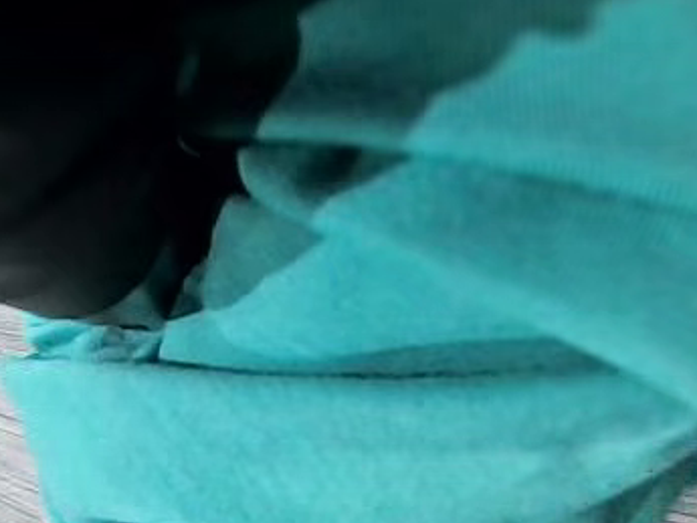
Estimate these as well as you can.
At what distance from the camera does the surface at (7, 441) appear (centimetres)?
103.4 centimetres
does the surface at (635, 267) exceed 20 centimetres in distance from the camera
No
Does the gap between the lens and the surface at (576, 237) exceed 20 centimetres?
No
